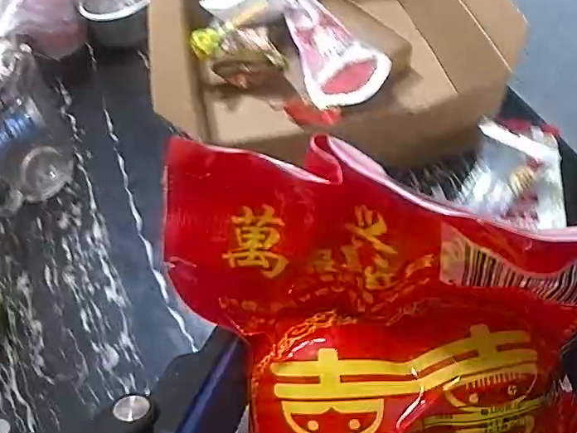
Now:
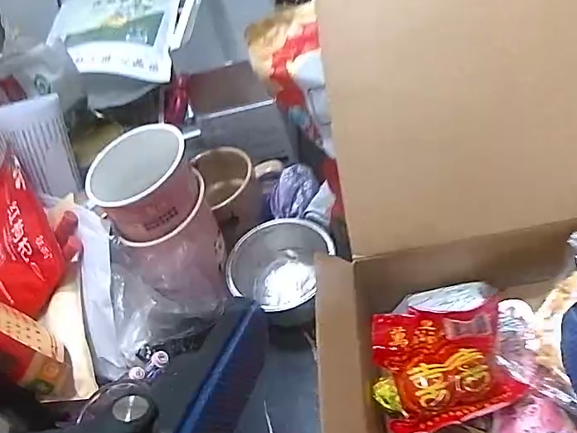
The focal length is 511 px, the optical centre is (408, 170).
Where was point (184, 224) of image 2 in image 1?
out of view
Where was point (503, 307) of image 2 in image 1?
out of view
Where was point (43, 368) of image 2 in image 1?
out of view
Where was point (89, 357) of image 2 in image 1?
out of view
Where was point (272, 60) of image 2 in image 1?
out of view
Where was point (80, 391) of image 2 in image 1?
out of view
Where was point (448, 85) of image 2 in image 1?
out of view
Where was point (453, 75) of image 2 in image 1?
out of view
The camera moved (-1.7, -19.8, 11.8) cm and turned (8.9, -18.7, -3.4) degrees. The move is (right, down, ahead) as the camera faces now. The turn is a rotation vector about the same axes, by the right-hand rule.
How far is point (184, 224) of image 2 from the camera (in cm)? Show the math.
In image 1: out of view, so can't triangulate
Estimated depth ≈ 35.2 cm
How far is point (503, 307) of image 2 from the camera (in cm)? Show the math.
In image 1: out of view, so can't triangulate
Estimated depth ≈ 37.7 cm
